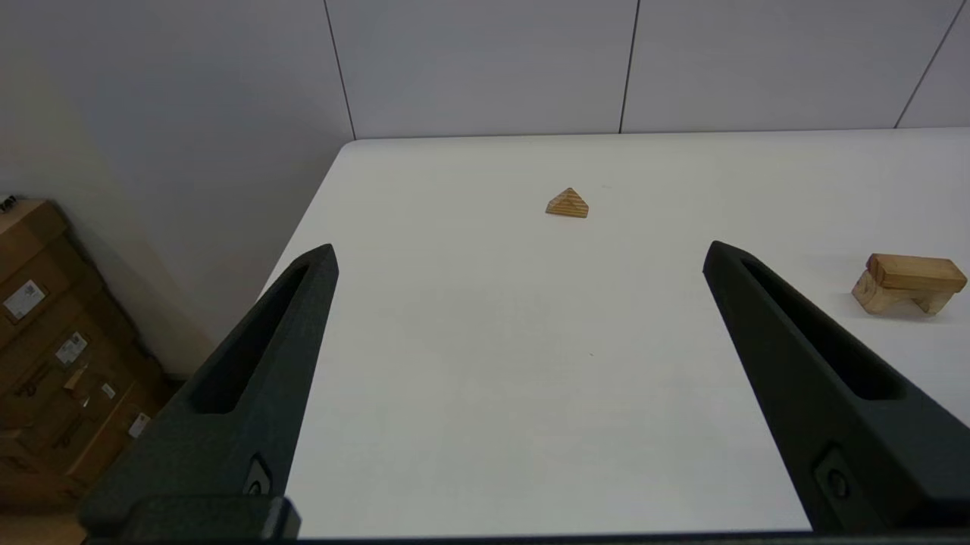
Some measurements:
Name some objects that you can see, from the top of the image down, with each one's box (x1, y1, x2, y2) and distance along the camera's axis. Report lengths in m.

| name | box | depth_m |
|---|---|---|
| wooden triangle block | [546, 188, 589, 218] | 0.569 |
| brown cardboard box | [0, 200, 67, 282] | 0.842 |
| brown cardboard box | [0, 236, 87, 347] | 0.860 |
| wooden bridge block | [853, 254, 967, 315] | 0.413 |
| brown cardboard box | [0, 279, 133, 428] | 1.019 |
| brown cardboard box | [67, 383, 160, 486] | 1.144 |
| brown cardboard box | [0, 474, 86, 507] | 0.981 |

